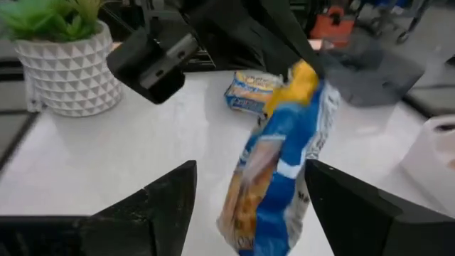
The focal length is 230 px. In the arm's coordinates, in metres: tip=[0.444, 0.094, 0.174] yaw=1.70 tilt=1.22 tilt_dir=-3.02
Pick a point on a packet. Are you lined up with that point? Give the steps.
Packet: pixel (274, 171)
Spot straight below the gripper: (250, 169)
Offset right in the image ≈ 0.011 m
Offset up in the image ≈ -0.004 m
Image right, in the arm's axes = (cos(yaw), sin(yaw)) = (cos(1.70), sin(1.70)) = (-0.129, 0.992)
Image up, in the arm's axes = (-sin(yaw), cos(yaw)) = (-0.992, -0.129)
Move = offset right × image right + offset up × image up = 0.011 × (-0.129, 0.992) + (-0.004) × (-0.992, -0.129) = (0.003, 0.011) m
Goal = tip + move = (0.444, 0.094) + (0.003, 0.011) = (0.447, 0.105) m
Distance to move = √(0.003² + 0.011²) = 0.011 m
Lined up (within 0.02 m)? 0.011 < 0.02, so yes
